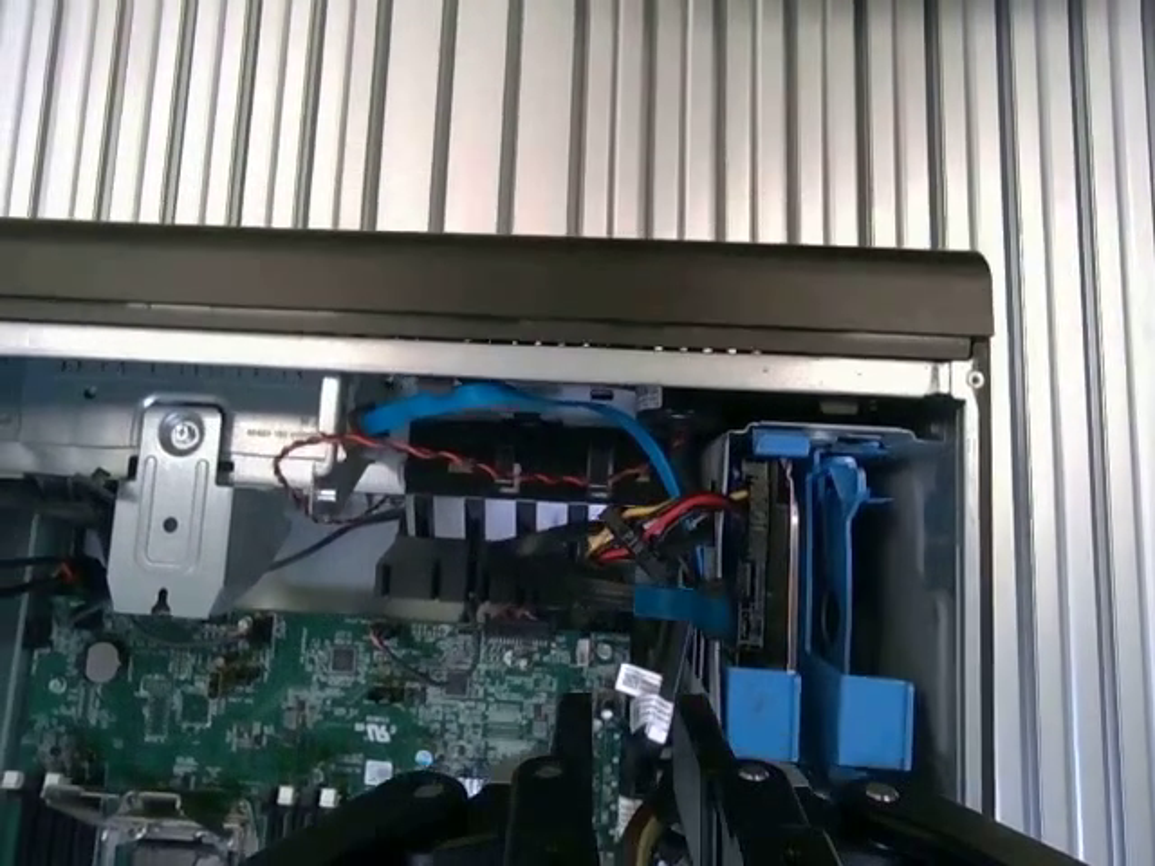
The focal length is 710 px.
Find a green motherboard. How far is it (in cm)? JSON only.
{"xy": [307, 702], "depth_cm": 35.6}
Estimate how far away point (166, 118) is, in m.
0.422
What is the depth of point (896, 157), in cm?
40.2
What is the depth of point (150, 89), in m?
0.425
